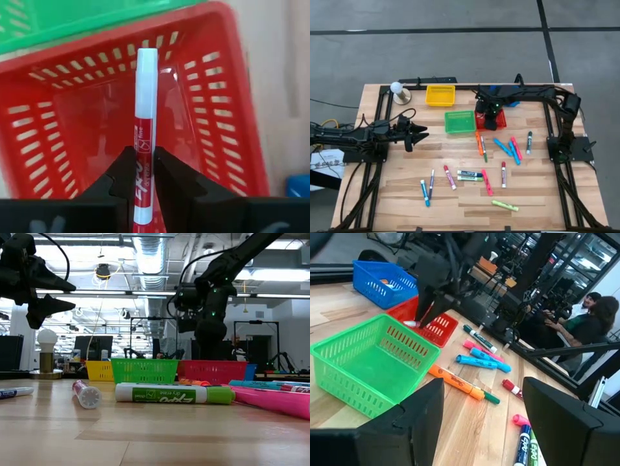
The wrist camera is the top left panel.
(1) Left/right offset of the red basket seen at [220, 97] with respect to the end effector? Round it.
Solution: Right by 0.04 metres.
